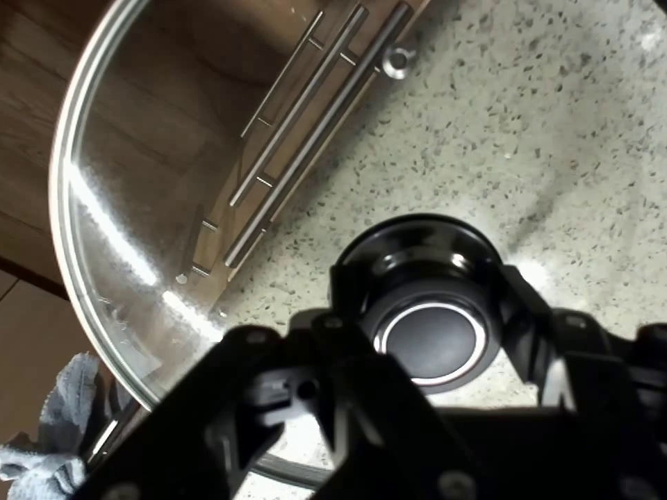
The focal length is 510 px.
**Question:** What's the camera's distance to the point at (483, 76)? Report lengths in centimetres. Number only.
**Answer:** 24.1

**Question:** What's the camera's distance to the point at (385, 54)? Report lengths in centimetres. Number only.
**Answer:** 22.6

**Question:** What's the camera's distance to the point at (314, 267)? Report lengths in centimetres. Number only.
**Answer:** 27.2

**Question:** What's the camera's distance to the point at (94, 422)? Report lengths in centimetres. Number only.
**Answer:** 45.6

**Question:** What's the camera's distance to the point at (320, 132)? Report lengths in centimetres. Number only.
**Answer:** 23.2

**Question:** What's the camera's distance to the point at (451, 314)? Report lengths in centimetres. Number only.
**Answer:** 14.2

